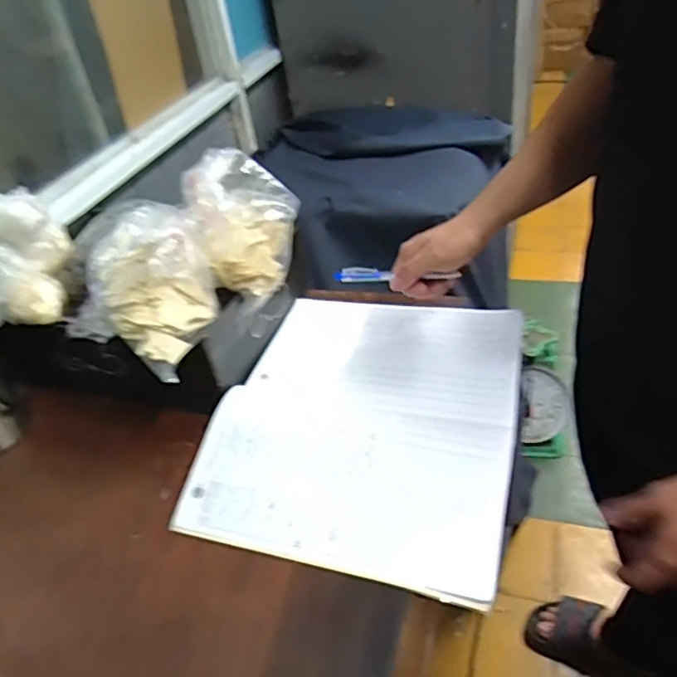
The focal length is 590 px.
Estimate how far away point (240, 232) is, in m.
0.618
